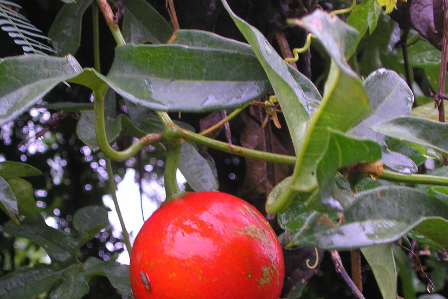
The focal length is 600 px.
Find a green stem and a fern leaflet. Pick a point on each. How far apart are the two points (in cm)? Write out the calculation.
Green stem: at (234, 148), depth ≈ 20.6 cm
Fern leaflet: at (16, 23), depth ≈ 24.6 cm
Offset across the image ≈ 10.0 cm
Depth offset = 24.6 - 20.6 = 4.0 cm
Straight-line distance = sqrt(offset across the image^2 + depth offset^2) = sqrt(10.0^2 + 4.0^2) = 10.8 cm
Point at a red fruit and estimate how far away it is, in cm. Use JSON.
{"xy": [206, 269], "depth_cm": 19.0}
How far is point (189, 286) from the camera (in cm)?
19.1
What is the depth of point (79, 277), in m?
0.285
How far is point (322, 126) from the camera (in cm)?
15.5
